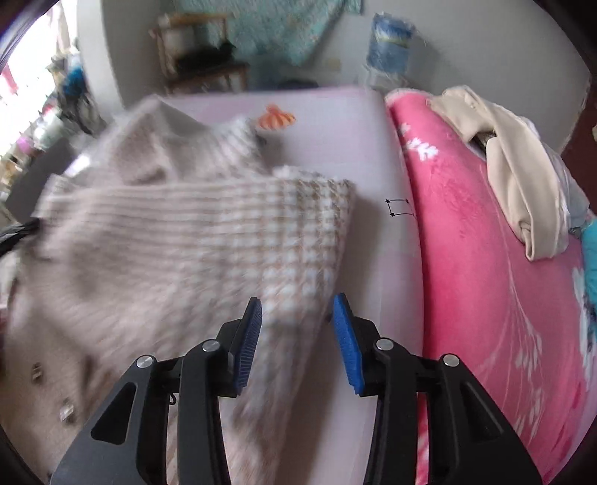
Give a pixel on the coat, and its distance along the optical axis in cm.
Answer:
[187, 243], 15.3 cm

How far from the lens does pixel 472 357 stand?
0.399 feet

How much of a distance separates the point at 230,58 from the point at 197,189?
1158mm

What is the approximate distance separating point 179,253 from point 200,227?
2.6 centimetres

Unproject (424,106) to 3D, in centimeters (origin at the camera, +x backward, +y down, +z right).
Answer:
(-29.9, -24.1, 22.2)

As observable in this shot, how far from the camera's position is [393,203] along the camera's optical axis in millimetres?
200

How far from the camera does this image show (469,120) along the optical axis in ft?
0.807

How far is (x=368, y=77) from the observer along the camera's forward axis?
104.4cm

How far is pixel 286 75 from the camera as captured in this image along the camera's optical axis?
48.69 inches

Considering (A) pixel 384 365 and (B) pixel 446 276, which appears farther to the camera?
(B) pixel 446 276

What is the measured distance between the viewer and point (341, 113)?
0.304 meters

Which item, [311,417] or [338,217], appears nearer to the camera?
[311,417]

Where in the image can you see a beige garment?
(515, 179)

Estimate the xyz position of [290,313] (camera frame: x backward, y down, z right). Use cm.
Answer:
(-13.2, 4.0, -0.3)

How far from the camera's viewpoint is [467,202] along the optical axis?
188 mm

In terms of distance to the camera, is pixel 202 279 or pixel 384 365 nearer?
pixel 384 365

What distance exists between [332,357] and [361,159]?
205 millimetres

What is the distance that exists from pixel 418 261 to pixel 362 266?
0.180ft

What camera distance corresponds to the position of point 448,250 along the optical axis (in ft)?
0.585

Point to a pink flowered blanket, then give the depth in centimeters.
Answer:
(485, 280), 14.6 centimeters
